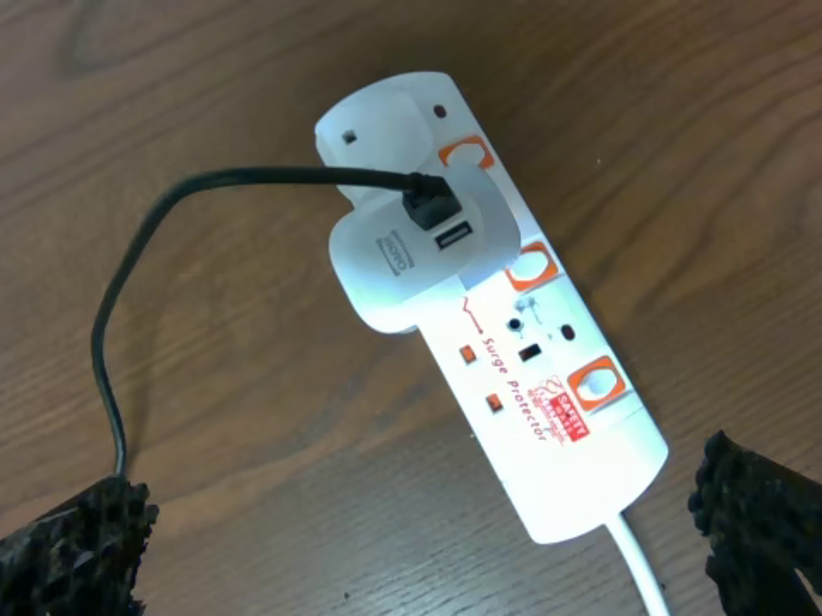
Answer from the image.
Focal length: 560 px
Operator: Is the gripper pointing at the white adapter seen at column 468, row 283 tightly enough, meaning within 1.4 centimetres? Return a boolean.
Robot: False
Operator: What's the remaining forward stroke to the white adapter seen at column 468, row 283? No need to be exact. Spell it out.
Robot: Eleven centimetres.
